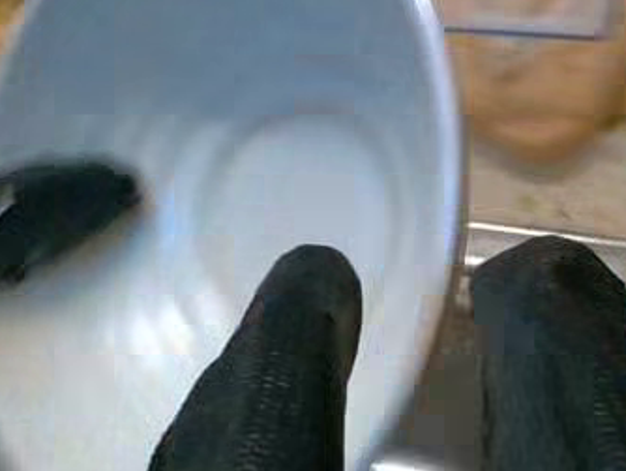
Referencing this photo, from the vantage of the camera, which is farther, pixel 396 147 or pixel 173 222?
pixel 173 222

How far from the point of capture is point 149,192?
0.247m

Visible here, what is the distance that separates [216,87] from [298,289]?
0.162m

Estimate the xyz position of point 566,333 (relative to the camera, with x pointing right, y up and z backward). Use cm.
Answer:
(2.5, -0.9, -7.2)

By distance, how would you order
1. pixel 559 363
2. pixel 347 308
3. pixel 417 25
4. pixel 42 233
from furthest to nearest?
pixel 42 233 → pixel 417 25 → pixel 347 308 → pixel 559 363

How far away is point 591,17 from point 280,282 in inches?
17.08

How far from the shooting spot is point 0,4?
2.480 feet

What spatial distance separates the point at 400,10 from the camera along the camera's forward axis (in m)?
0.170

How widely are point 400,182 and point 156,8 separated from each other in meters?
0.094

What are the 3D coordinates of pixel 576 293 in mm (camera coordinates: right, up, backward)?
(28, -6, -80)

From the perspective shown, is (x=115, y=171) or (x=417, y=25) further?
(x=115, y=171)

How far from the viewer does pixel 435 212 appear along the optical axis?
148 mm

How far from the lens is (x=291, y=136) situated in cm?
22.9

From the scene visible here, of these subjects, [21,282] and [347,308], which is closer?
[347,308]

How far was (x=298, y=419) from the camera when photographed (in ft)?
0.217

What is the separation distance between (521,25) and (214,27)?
306mm

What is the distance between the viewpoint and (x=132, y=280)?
0.238 m

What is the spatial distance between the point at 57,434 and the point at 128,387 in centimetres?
2.2

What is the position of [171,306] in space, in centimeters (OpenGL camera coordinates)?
(-4.2, -2.1, -23.3)

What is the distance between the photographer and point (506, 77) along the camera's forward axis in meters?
0.515

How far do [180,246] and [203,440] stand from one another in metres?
0.179

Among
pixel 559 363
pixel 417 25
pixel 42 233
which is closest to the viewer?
pixel 559 363

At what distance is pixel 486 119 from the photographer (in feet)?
1.748
